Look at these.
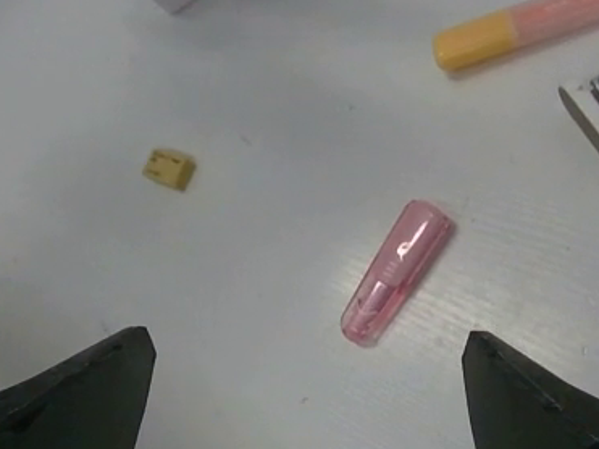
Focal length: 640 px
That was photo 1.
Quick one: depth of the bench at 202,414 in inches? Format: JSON {"answer_in": 14.9}
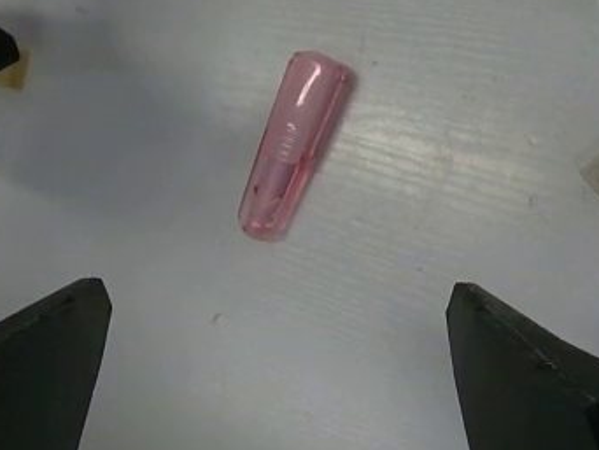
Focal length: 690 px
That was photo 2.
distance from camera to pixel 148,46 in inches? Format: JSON {"answer_in": 13.4}
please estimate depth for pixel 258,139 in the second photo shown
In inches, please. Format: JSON {"answer_in": 12.4}
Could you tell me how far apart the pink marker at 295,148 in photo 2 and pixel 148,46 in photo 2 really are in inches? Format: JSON {"answer_in": 4.1}
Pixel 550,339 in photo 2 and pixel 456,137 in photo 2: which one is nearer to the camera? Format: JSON {"answer": "pixel 550,339 in photo 2"}
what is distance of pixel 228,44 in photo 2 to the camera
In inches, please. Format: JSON {"answer_in": 12.7}
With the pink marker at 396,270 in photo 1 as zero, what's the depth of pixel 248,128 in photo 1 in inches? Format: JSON {"answer_in": 3.8}
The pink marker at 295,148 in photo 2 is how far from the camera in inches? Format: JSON {"answer_in": 11.6}
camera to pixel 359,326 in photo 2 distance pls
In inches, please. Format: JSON {"answer_in": 11.5}
